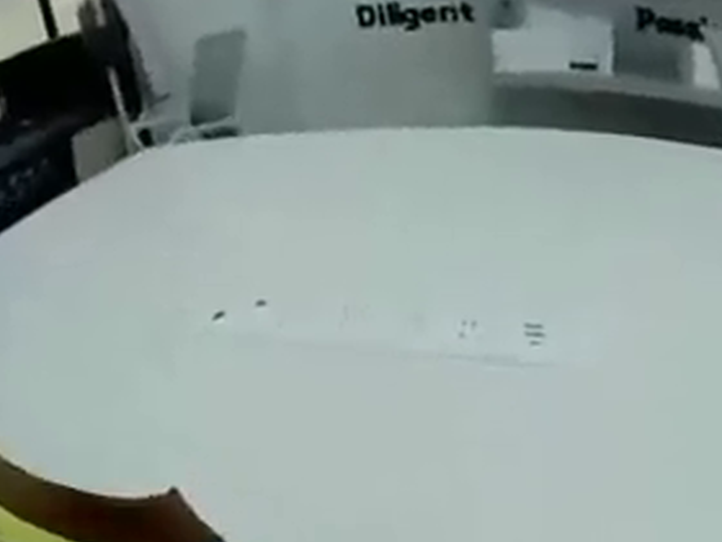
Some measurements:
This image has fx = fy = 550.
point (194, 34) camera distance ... 221.1 cm
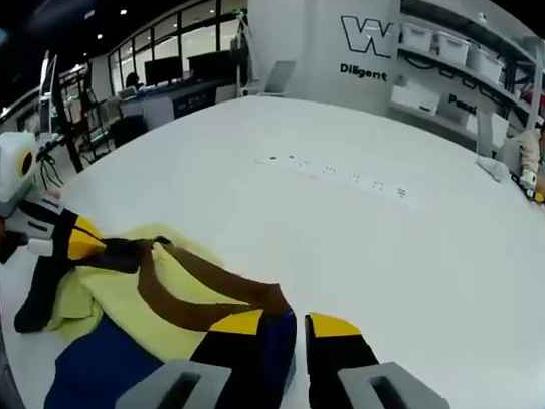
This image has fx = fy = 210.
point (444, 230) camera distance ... 22.7 cm
